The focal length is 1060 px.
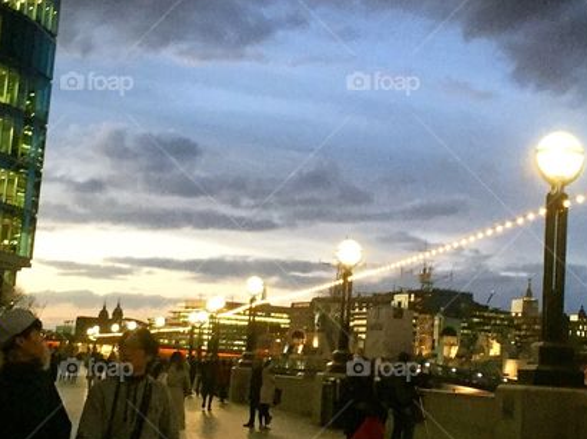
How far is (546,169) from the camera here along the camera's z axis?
45.4ft

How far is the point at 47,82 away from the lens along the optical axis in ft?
240

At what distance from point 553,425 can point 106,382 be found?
380 inches

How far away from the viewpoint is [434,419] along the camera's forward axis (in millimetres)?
20582

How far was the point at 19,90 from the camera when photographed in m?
70.0

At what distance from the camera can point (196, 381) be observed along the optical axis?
163 ft

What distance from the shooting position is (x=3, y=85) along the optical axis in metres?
68.7

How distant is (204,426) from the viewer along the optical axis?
2460 cm

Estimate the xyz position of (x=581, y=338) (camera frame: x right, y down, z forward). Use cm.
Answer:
(1645, 677, 5978)

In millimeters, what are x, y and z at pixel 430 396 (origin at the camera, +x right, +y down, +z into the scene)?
(2694, 3474, 20801)

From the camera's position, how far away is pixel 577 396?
46.2 feet

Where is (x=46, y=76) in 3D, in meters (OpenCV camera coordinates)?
(-16.71, -9.76, 72.54)

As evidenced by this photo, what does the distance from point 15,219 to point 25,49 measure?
11186 millimetres

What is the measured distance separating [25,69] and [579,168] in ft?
200

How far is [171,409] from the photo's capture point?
19.3ft

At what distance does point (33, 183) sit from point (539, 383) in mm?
63018

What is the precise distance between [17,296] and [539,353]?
2517 inches

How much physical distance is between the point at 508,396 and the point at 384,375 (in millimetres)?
3447
